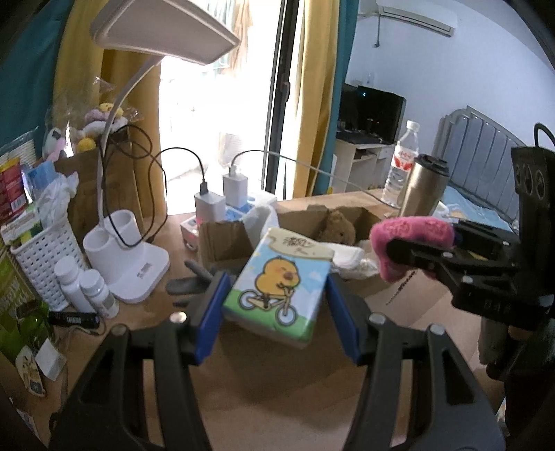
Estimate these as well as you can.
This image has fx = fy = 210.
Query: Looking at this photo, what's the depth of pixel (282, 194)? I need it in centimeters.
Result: 142.9
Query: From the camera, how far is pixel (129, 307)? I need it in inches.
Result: 8.1
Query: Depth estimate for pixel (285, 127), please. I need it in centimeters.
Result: 117.8
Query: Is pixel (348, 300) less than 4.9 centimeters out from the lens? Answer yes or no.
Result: No
